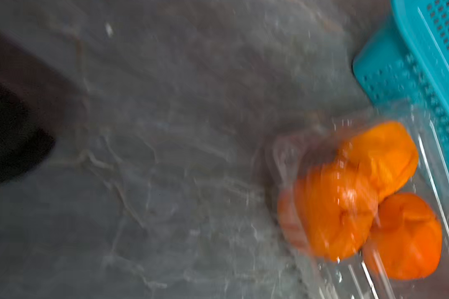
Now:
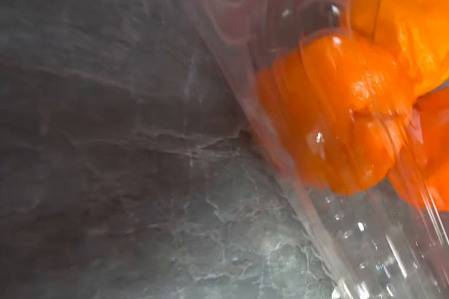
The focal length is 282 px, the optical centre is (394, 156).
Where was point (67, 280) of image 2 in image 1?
[175, 258]
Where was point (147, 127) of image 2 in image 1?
[230, 179]
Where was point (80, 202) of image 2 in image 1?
[192, 215]
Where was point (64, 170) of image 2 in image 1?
[189, 196]
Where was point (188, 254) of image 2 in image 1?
[235, 258]
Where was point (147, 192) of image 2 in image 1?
[223, 215]
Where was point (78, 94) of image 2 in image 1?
[204, 158]
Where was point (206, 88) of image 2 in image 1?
[262, 161]
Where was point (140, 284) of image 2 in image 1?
[207, 270]
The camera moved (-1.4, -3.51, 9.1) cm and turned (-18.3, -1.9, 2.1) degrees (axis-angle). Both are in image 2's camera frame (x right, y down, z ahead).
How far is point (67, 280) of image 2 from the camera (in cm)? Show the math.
In image 1: (175, 258)
Lens distortion: small, but non-square pixels can throw off triangulation
Depth by eye: about 9.8 cm
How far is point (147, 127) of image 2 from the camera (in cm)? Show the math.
In image 1: (230, 179)
Lens distortion: small
Corrected for the turn = (230, 179) rotated by (18.3, 1.9, -2.1) degrees = (238, 94)
Shift in x = 238 - 147 = 91 px
Pixels from centre = 238 - 394 = -156 px
Depth = (focal length * move right - pixels from centre * move ahead) / shift = (282 * (-1.4) - (-156) * 9.1) / 91 = (-394.8 - (-1419.6)) / 91 = 1024.8 / 91 = 11.3 cm
